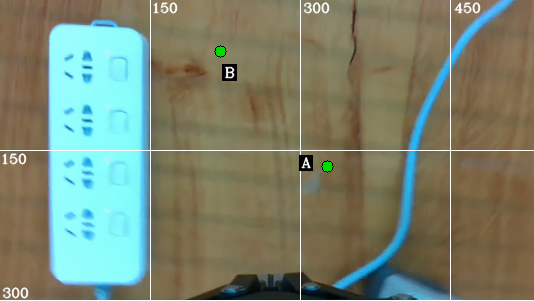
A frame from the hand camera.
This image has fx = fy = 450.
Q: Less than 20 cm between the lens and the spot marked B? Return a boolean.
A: false
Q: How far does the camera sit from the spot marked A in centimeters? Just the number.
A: 41.0
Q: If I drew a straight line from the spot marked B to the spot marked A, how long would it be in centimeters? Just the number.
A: 13.9
